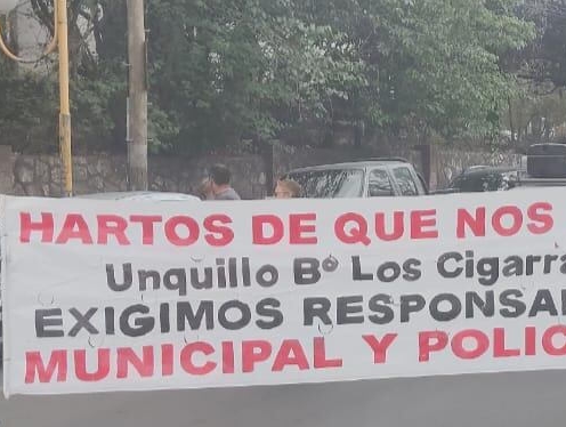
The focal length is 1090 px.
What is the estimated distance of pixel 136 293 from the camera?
5.78 meters

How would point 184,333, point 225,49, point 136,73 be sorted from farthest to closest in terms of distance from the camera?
1. point 225,49
2. point 136,73
3. point 184,333

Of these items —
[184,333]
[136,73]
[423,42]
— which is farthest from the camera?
[423,42]

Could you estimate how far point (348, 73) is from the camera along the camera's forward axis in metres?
21.1

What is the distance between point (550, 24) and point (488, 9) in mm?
13635

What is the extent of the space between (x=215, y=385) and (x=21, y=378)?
3.26ft

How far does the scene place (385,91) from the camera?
2397 cm

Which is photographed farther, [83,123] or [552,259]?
[83,123]

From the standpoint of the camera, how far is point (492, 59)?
79.5 feet

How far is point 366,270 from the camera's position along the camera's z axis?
5966mm

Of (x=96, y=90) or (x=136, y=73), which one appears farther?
(x=96, y=90)

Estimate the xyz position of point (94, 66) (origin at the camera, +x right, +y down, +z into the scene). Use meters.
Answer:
(-3.26, -2.54, 19.12)

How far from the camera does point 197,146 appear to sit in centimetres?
2127

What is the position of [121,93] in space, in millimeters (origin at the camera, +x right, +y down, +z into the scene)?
(-2789, -2082, 19094)

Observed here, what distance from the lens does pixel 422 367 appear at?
589cm

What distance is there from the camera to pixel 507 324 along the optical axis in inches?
234

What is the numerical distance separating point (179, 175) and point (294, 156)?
14.5 feet

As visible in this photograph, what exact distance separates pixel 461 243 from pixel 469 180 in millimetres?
14075

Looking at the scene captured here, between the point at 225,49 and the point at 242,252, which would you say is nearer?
the point at 242,252

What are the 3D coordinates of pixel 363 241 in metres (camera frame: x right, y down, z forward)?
(0.45, 0.15, 5.99)

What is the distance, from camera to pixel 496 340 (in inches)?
233

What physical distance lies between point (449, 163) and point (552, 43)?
10215 millimetres

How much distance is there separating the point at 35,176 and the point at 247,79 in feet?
13.3
